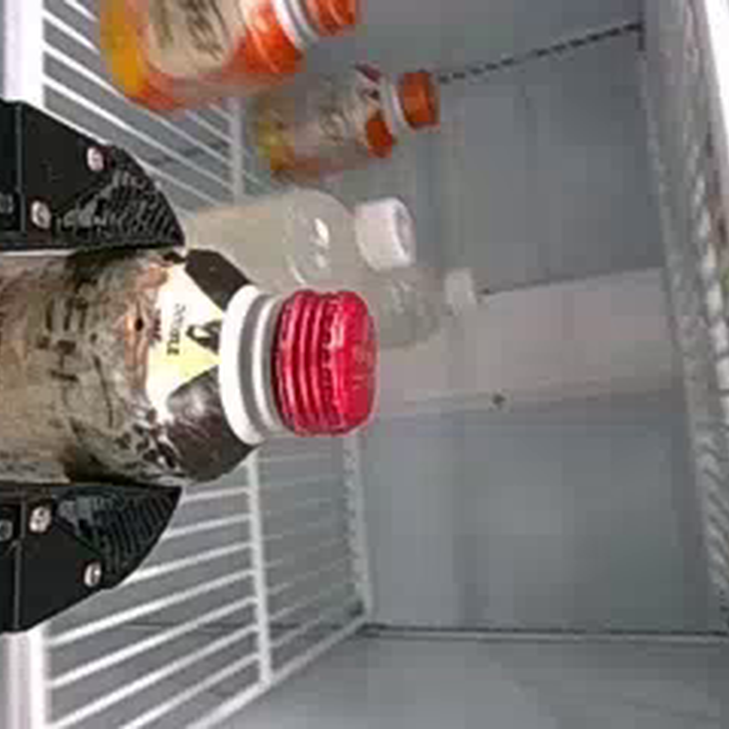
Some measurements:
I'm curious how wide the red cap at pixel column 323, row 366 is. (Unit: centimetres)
2.8 centimetres
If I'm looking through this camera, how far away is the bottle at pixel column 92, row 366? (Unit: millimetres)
160 millimetres
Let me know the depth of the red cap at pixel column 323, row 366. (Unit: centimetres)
16.8 centimetres
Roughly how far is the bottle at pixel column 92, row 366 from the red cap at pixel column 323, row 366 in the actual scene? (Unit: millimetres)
56 millimetres
